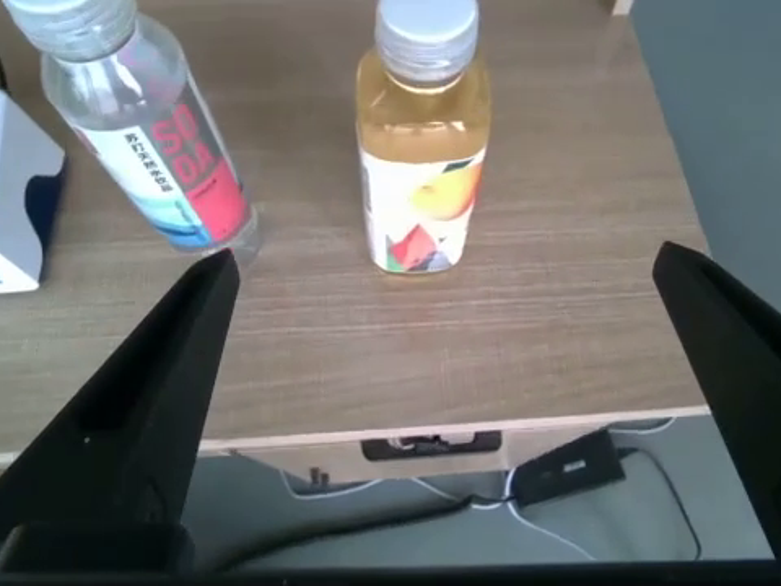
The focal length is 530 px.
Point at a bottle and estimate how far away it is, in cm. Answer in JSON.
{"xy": [119, 87], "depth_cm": 21.8}
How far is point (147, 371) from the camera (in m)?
0.091
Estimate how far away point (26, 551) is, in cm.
5.9
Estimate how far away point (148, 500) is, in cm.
7.7
